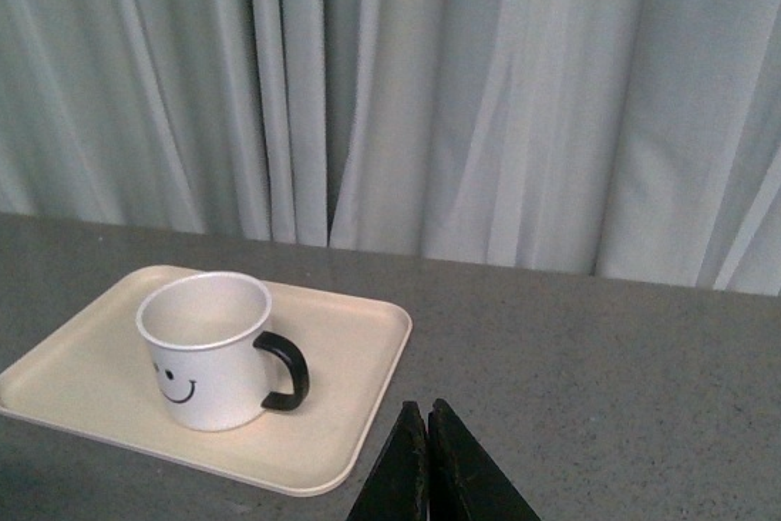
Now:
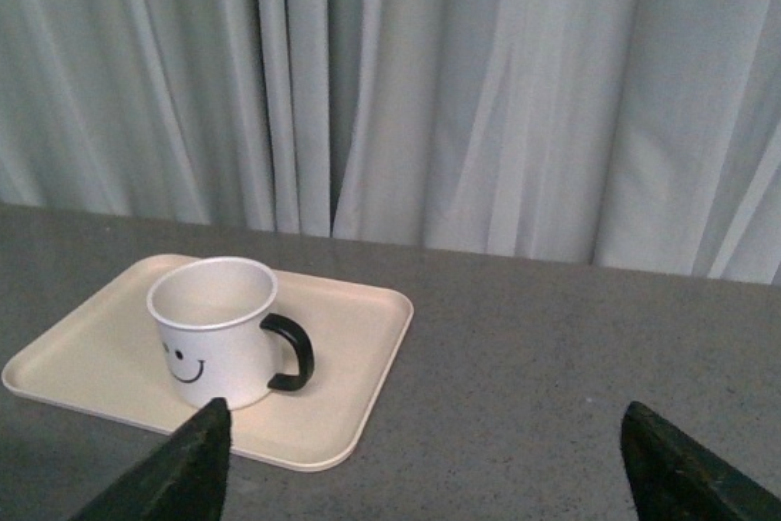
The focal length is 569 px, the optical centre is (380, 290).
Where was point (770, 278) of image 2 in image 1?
[776, 289]
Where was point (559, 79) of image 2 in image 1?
[561, 86]
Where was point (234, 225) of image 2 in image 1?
[229, 234]
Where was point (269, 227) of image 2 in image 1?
[265, 236]
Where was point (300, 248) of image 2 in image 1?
[297, 258]
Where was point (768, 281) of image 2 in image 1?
[775, 292]
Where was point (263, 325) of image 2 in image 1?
[257, 344]
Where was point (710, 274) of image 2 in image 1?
[715, 285]
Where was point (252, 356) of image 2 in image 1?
[245, 376]
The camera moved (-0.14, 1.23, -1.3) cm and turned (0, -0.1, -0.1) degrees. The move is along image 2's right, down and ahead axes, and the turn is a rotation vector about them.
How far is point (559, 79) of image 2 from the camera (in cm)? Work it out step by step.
Same point in image 1: (561, 86)
Lens distortion: small
Corrected for the turn = (561, 86) rotated by (0, 0.1, 0.1) degrees = (562, 86)
Parallax in y = 86 − 79 = 7 px, too small to triangulate
Depth by eye ≈ 52.6 cm
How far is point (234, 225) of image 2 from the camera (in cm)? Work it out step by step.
Same point in image 1: (229, 234)
Lens distortion: small
Corrected for the turn = (229, 234) rotated by (0, 0.1, 0.1) degrees = (230, 234)
Parallax in y = 234 − 225 = 9 px, too small to triangulate
Depth by eye ≈ 71.7 cm
